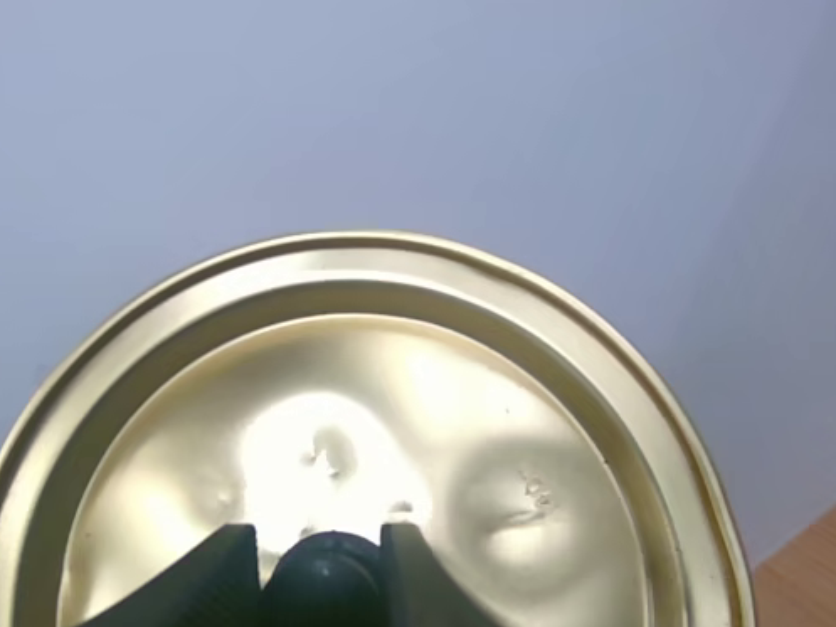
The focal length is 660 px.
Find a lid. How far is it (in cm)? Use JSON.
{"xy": [350, 382], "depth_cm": 15.3}
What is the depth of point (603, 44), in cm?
30.7
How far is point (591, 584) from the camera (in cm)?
14.3
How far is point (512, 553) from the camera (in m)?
0.144
